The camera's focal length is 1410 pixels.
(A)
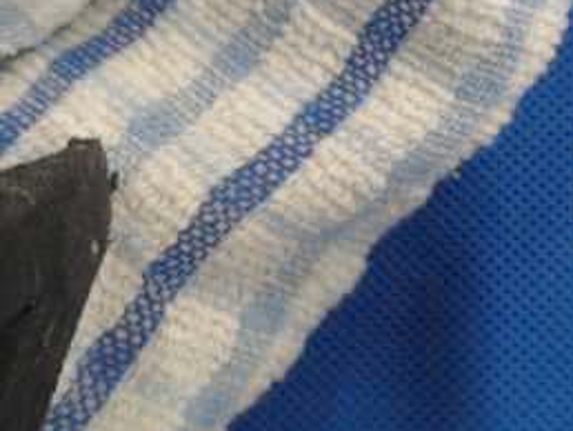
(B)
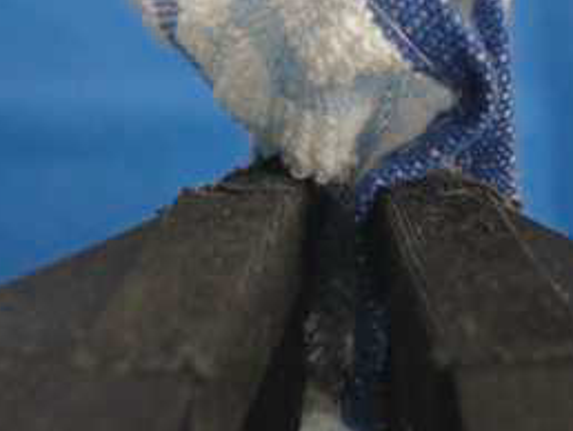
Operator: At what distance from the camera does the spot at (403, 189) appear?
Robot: 0.136m
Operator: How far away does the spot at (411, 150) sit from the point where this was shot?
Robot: 0.136m
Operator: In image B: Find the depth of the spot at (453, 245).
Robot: 0.118m
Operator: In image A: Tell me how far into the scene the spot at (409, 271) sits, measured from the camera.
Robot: 0.192m
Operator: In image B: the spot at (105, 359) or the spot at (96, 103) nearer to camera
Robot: the spot at (105, 359)
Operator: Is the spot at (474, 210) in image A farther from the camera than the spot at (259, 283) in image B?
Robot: yes
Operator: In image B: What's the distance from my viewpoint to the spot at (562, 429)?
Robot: 0.089m
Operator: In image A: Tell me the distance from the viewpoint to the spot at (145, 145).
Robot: 0.163m
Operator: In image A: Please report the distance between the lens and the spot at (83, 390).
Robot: 0.167m
